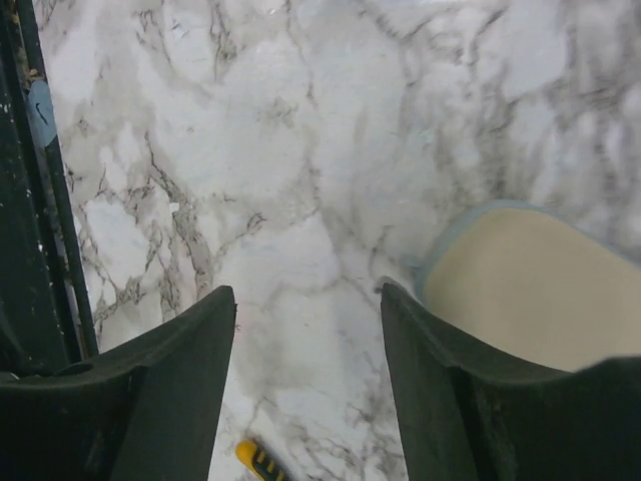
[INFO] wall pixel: no wall in view
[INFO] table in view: yes
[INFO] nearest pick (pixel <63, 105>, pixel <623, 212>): pixel <623, 212>
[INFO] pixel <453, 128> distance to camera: 0.190 m
